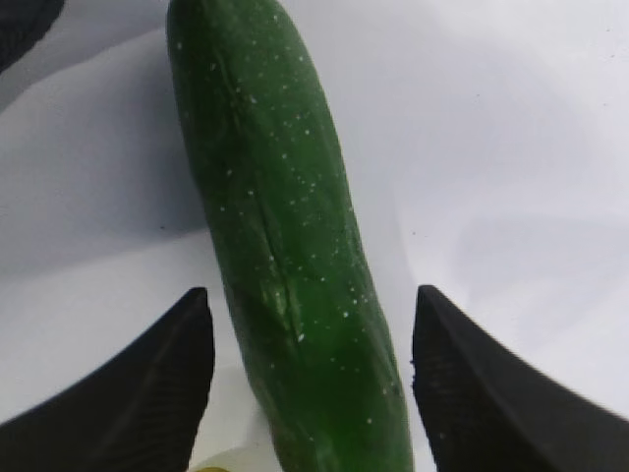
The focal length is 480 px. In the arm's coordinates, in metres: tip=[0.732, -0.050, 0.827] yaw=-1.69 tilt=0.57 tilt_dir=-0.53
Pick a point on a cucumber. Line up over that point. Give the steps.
Cucumber: pixel (281, 245)
Spot straight below the gripper: (312, 319)
Offset right in the picture ≈ -0.009 m
Offset up in the picture ≈ 0.018 m
Picture right, in the arm's axes = (cos(yaw), sin(yaw)) = (cos(-1.69), sin(-1.69)) = (-0.119, -0.993)
Picture up, in the arm's axes = (-sin(yaw), cos(yaw)) = (0.993, -0.119)
Move = offset right · picture right + offset up · picture up = -0.009 · (-0.119, -0.993) + 0.018 · (0.993, -0.119) = (0.019, 0.007) m
Goal = tip + move = (0.732, -0.050) + (0.019, 0.007) = (0.751, -0.043) m
Distance to move = √(0.019² + 0.007²) = 0.02025 m
Lined up to begin with (within 0.02 m)? 0.02025 ≥ 0.02, so no
